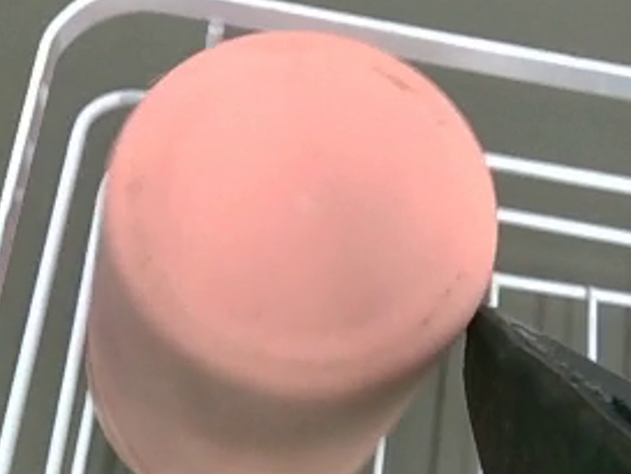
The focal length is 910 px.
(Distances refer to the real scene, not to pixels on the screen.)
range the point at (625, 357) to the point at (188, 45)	6.7 in
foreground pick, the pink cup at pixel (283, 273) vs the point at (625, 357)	the pink cup at pixel (283, 273)
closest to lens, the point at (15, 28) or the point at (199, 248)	the point at (199, 248)
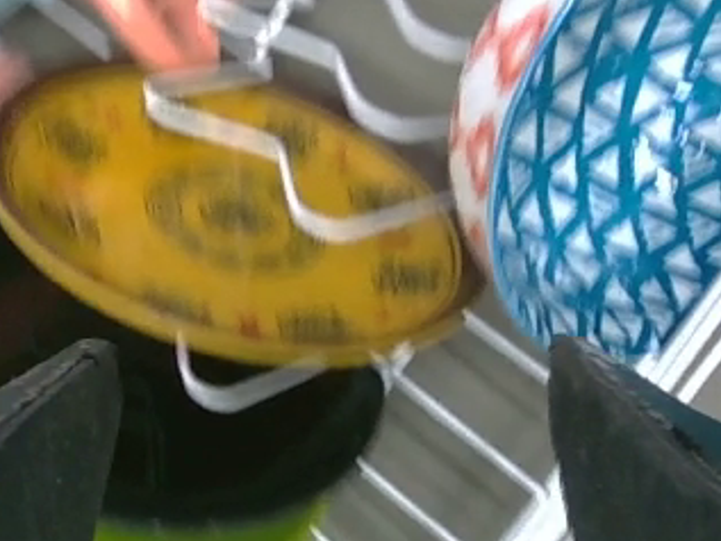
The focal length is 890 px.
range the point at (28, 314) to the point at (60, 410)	5.6 in
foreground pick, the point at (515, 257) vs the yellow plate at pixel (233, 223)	the point at (515, 257)
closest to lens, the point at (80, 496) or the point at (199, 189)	the point at (80, 496)
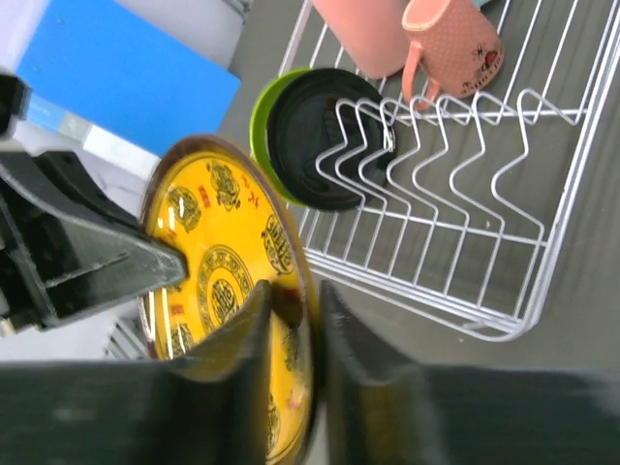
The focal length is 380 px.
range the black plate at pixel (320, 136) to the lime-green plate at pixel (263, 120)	2.4 in
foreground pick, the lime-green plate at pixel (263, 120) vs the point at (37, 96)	the lime-green plate at pixel (263, 120)
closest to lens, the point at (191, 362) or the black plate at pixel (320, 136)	the point at (191, 362)
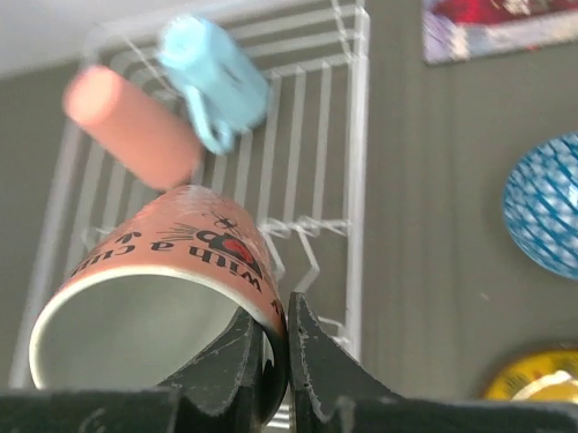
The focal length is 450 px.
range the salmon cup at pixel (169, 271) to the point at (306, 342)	1.4 in
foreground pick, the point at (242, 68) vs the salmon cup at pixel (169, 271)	the salmon cup at pixel (169, 271)
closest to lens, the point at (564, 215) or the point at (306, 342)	the point at (306, 342)
